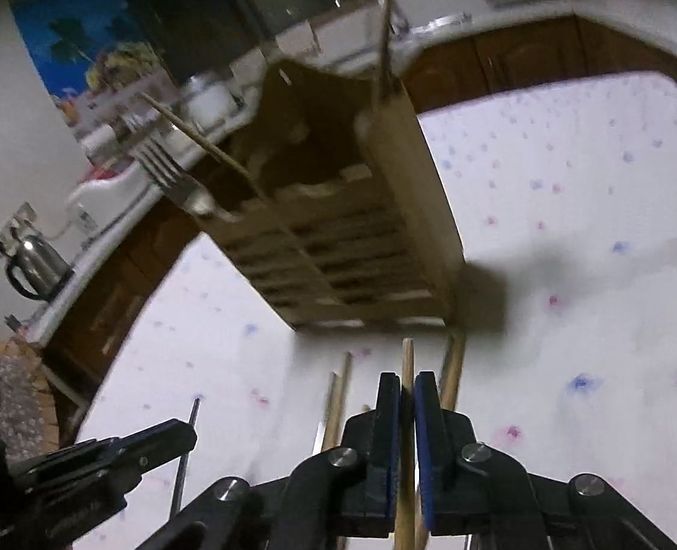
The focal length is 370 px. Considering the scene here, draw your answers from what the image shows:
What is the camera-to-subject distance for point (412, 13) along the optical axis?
1.354 m

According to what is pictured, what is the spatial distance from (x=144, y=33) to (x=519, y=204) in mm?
2599

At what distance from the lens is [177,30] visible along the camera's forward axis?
1.850 metres

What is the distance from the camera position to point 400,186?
178mm

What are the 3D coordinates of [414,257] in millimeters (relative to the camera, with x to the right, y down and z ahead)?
(41, -10, 199)

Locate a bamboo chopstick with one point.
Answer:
(407, 362)

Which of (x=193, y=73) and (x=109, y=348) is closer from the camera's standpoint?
(x=109, y=348)

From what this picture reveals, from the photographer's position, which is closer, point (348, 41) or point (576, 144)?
point (576, 144)

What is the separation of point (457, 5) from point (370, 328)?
1.651m

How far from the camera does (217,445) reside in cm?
25.2

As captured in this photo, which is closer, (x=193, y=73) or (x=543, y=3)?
(x=543, y=3)

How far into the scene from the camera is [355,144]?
0.738 feet

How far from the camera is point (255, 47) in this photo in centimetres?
185.2

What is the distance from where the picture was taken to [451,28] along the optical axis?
3.338 ft

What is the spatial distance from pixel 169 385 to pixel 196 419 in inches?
3.06

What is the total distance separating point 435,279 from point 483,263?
6.5 centimetres

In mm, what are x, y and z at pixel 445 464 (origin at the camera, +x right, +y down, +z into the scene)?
(21, 40, 68)

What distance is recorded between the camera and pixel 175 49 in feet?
6.369
